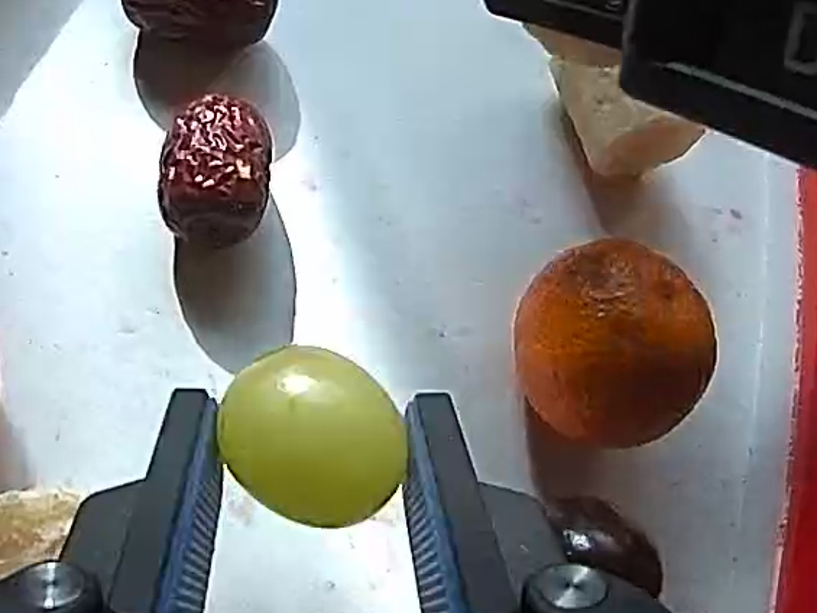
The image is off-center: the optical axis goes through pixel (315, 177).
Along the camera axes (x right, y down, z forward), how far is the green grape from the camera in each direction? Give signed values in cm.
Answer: 0.0, 3.2, 11.2
